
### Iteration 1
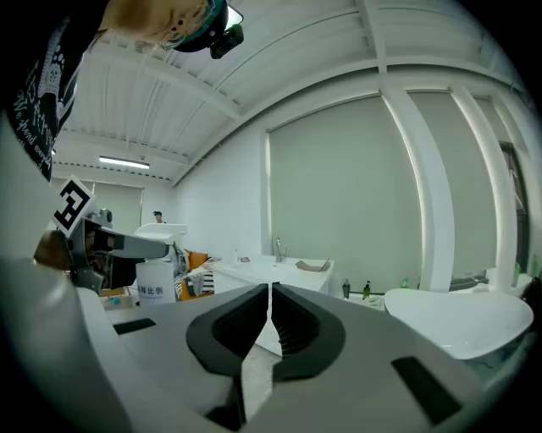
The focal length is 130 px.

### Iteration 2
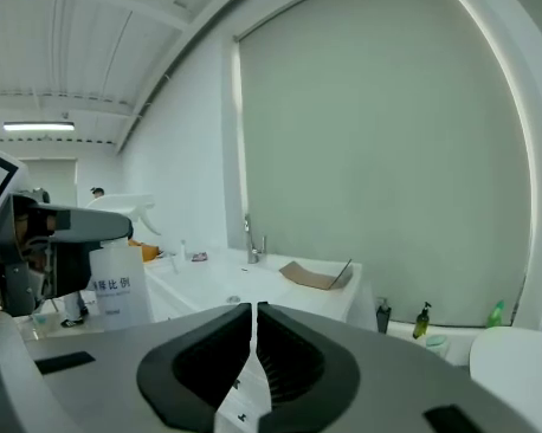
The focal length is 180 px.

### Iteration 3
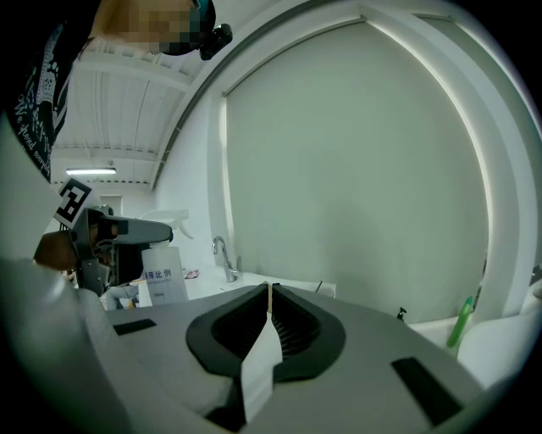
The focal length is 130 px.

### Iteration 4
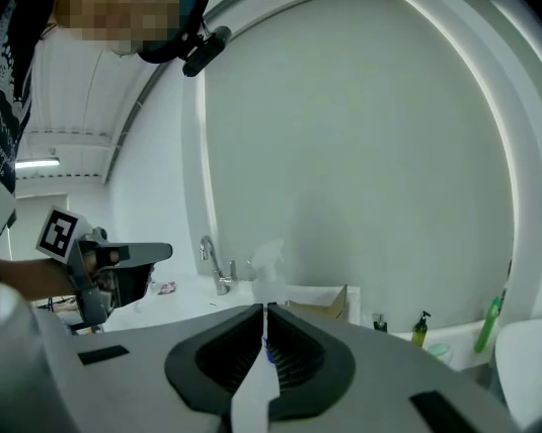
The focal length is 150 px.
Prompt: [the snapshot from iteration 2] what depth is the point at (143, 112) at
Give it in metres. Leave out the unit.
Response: 2.07

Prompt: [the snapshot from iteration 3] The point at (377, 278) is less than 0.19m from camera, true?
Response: no

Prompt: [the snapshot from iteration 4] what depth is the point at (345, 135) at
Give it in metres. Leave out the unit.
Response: 0.57

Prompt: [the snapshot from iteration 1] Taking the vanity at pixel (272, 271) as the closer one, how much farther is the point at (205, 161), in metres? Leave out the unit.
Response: 1.41

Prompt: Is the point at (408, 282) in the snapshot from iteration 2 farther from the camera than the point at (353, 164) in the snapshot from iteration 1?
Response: no

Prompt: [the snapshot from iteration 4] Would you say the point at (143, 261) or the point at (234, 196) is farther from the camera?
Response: point at (234, 196)

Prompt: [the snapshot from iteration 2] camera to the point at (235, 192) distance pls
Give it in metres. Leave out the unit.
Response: 1.18

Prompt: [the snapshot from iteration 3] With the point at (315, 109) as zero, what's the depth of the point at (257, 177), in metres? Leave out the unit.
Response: 0.26

